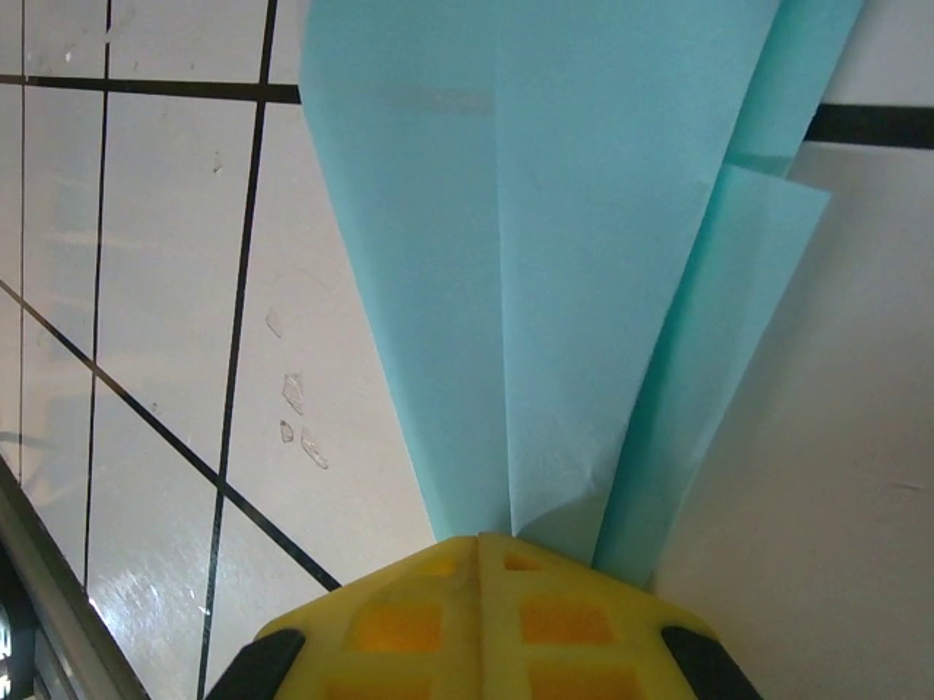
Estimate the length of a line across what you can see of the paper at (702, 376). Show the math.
True size ≈ 1.1 cm
Edges: (652, 357), (735, 390)
Apparent size = √((735 − 652)² + (390 − 357)²) = 89 px
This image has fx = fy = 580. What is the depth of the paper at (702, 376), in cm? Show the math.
Depth = focal length × true size / apparent size = 580 × 1.1 / 89 = 7.2 cm
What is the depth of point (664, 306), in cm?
7.4
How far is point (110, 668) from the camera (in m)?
0.227
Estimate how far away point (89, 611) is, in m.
0.240
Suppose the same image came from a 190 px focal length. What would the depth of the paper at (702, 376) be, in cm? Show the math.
Depth = focal length × true size / apparent size = 190 × 1.1 / 89 = 2.3 cm
